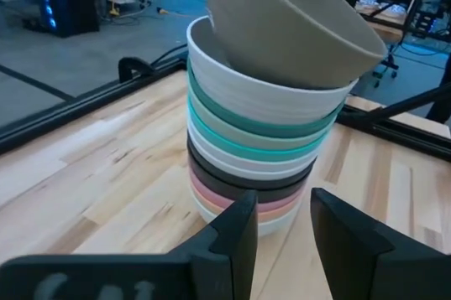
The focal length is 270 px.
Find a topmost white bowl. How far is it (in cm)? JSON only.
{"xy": [269, 103], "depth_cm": 19.1}
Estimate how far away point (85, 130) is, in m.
0.496
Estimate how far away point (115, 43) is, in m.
3.052
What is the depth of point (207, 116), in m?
0.227
